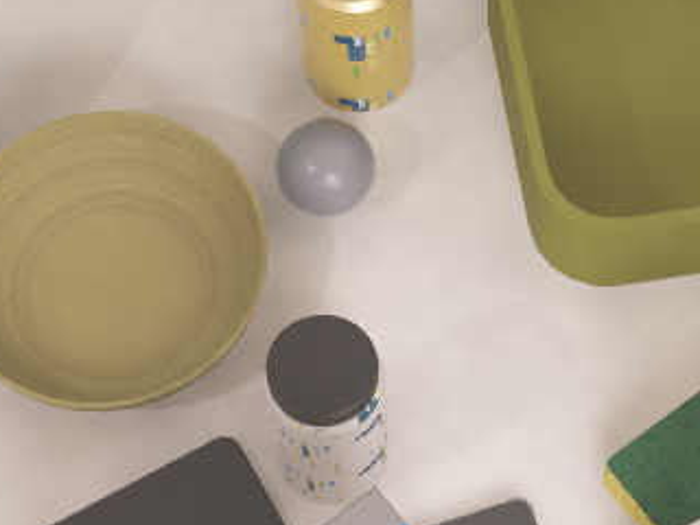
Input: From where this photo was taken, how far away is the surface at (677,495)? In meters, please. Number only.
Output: 1.2
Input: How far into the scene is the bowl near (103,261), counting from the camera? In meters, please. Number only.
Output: 1.3
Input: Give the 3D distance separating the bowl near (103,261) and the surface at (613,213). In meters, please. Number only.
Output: 0.3
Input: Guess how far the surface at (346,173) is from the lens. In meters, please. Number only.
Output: 1.2
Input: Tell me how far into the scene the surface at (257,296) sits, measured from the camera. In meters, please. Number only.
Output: 1.2
